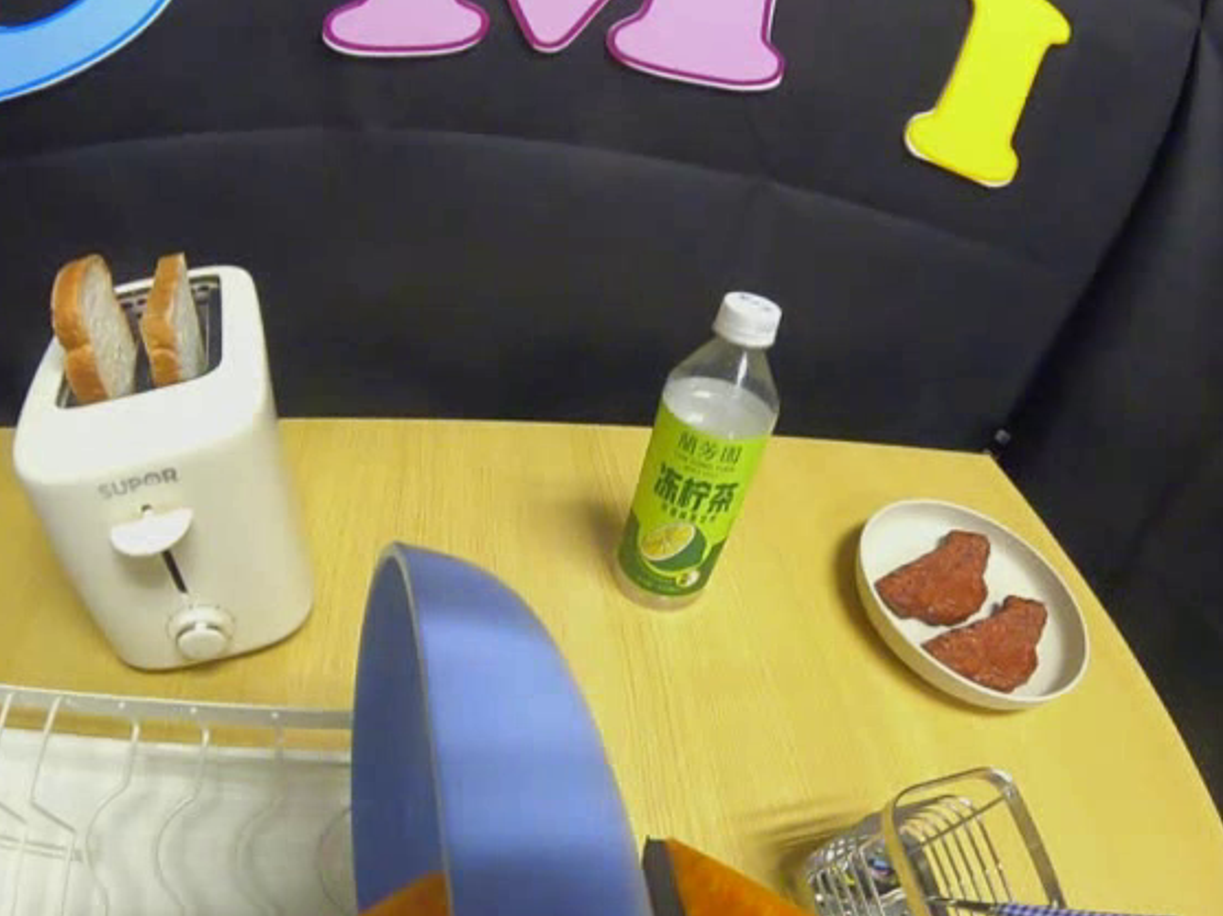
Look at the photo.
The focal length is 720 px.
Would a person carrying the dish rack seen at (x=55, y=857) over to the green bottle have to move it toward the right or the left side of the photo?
right
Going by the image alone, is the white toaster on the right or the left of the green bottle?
left
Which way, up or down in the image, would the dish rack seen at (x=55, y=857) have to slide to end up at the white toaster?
up
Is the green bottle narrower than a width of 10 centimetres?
Yes.
